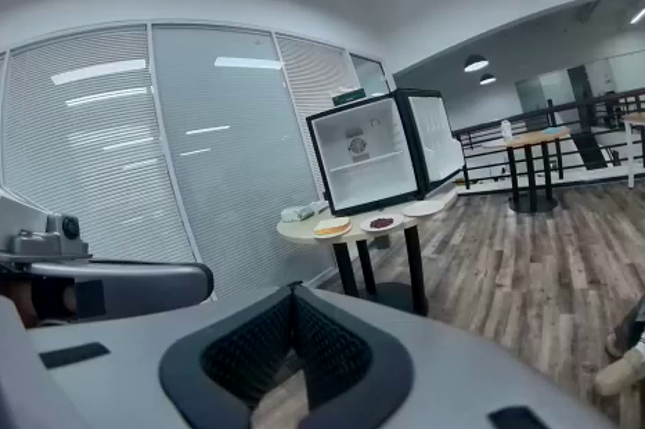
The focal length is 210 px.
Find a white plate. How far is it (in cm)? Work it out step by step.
Location: (397, 217)
Opposite edges: (360, 226), (401, 219)
Span in pixels = sqrt((401 - 360)^2 + (226 - 219)^2) = 42 px
True span: about 14.9 cm
Depth = focal length * true span / span in pixels = 210 * 14.9 / 42 = 74.5 cm
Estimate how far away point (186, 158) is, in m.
1.283
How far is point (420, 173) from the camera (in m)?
0.822
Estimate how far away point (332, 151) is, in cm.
111.9
